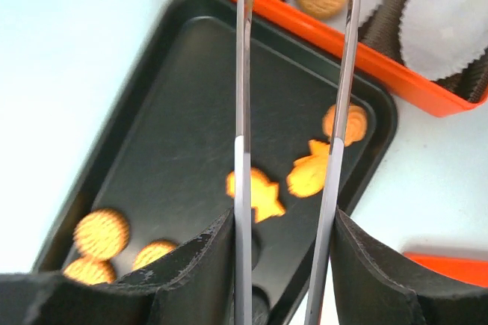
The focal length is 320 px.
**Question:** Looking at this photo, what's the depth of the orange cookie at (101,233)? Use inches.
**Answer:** around 12.3 in

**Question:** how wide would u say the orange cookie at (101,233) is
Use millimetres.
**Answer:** around 54 mm

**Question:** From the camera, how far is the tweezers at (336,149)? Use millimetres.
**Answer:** around 139 mm

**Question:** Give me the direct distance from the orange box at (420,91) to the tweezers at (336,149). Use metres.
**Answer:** around 0.178 m

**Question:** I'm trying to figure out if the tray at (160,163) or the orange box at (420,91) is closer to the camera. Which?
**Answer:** the orange box

